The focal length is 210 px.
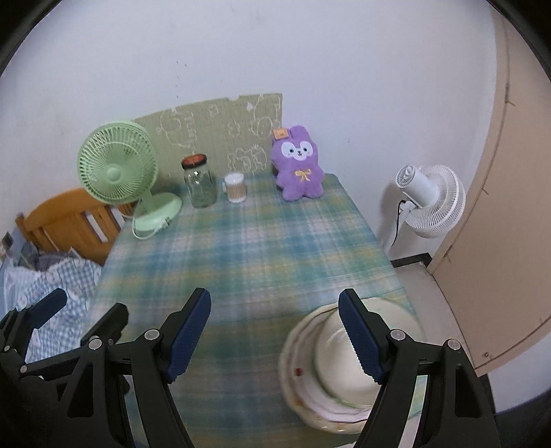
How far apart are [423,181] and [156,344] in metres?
0.755

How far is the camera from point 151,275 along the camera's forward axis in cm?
41.4

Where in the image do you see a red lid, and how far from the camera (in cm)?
(194, 161), 50.1 cm

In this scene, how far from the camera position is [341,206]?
0.562m

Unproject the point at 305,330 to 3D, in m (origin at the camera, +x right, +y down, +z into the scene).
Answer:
(0.044, 0.132, 0.274)

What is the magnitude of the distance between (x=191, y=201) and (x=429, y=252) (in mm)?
1476

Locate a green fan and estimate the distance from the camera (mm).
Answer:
(117, 172), 355 mm

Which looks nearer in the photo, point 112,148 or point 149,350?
point 149,350

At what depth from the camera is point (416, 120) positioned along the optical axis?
1.899 feet

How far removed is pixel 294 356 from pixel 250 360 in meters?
0.085

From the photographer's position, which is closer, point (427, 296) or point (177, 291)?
point (177, 291)

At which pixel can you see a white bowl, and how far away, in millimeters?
(339,365), 175 millimeters

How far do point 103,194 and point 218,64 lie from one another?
45.2 centimetres

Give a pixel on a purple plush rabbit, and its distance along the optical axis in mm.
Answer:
(300, 165), 548 mm

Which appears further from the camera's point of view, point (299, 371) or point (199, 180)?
point (199, 180)

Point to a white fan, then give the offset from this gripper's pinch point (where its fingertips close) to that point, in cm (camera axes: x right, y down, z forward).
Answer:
[430, 203], offset (54.5, -14.7, 45.6)

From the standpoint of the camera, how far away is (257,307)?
36.1cm

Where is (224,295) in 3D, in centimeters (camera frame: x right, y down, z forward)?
(-9.3, 11.2, 38.0)

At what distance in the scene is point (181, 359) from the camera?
69 millimetres

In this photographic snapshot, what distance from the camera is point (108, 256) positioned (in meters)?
0.454

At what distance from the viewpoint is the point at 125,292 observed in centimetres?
37.8

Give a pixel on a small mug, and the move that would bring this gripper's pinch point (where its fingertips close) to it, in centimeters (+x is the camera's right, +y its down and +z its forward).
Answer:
[236, 188], offset (-10.3, -16.5, 43.0)

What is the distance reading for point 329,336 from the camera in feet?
0.669
